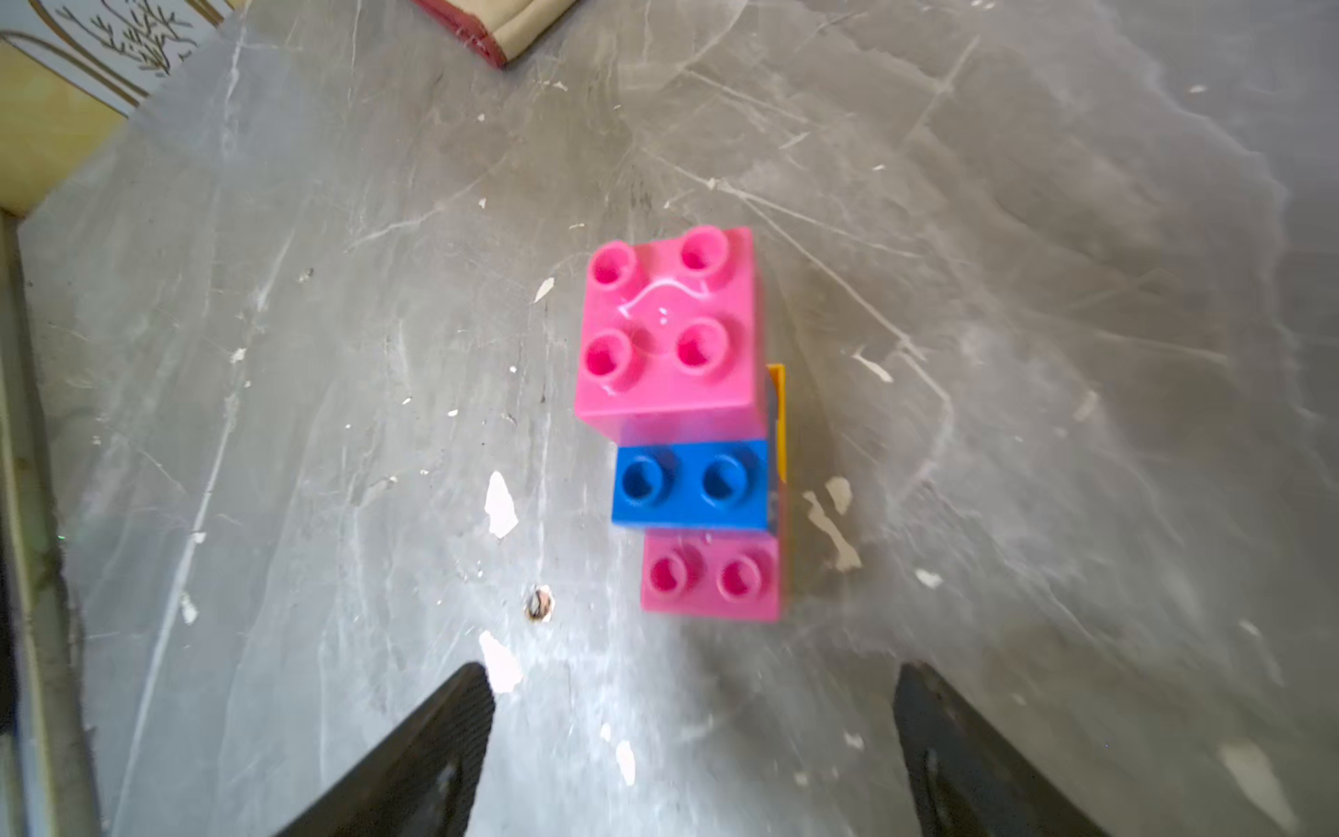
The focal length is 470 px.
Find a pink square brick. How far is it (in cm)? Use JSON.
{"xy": [671, 376], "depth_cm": 7.8}
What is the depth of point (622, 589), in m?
0.148
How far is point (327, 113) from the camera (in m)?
0.268
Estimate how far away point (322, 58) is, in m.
0.285
